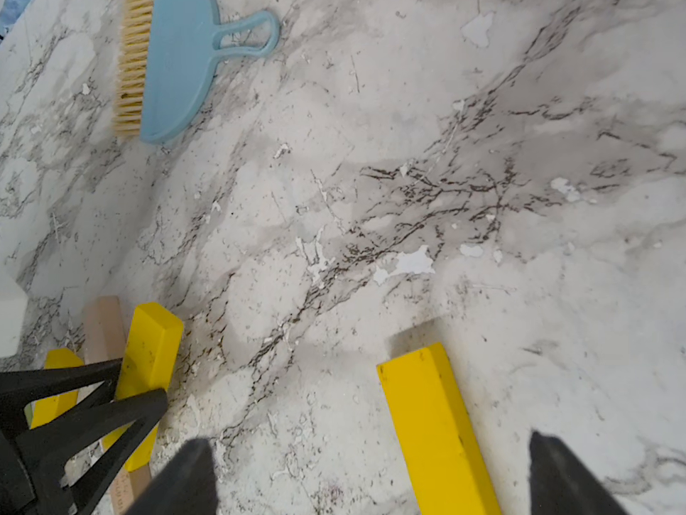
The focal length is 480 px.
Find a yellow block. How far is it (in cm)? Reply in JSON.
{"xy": [452, 486], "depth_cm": 19.7}
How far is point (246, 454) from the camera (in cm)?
27.5
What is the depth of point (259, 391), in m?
0.275
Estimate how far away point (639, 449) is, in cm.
17.7
